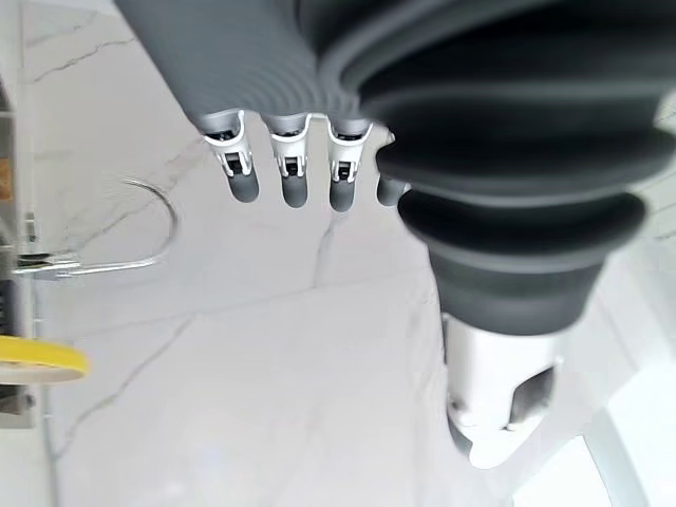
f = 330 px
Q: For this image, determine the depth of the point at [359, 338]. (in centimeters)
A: 102.7
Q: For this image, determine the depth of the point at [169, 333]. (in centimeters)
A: 81.5
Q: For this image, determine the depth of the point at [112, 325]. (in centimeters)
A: 76.9
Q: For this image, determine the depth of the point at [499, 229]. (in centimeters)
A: 6.0
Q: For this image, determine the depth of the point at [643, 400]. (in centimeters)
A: 159.3
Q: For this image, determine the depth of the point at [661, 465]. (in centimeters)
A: 151.5
